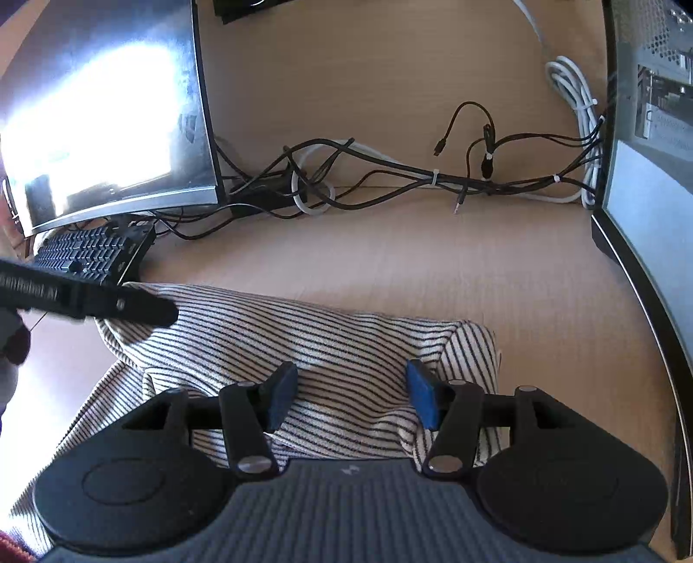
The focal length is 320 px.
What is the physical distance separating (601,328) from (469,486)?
231mm

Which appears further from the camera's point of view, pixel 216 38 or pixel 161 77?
pixel 216 38

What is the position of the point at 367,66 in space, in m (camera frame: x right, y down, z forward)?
(0.021, -0.275, 0.332)

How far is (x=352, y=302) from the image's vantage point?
0.891 ft

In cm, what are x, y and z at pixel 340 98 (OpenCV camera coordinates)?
(-1.3, -24.8, 36.8)

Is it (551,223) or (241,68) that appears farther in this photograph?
(241,68)

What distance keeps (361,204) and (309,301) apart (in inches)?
6.00

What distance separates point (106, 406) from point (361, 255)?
0.261 meters

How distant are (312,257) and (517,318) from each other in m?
0.205

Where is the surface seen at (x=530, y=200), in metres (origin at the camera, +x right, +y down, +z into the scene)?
(0.231, -0.115, 0.361)

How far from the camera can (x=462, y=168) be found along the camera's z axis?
36.9 cm

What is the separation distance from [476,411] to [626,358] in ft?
0.643

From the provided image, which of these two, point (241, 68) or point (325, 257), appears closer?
point (325, 257)

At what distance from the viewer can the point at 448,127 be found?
34.2cm

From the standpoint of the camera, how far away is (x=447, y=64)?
30.0cm

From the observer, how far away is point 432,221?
349mm

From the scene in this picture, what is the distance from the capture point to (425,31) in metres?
0.282

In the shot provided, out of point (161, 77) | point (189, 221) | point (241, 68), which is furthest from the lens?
point (189, 221)

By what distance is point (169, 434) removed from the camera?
0.198ft

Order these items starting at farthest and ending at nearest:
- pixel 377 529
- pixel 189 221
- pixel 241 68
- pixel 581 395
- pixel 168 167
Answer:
pixel 189 221
pixel 241 68
pixel 168 167
pixel 581 395
pixel 377 529

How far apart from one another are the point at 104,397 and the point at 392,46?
44.5 centimetres

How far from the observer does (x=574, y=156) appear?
304mm

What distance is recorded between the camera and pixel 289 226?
15.43 inches
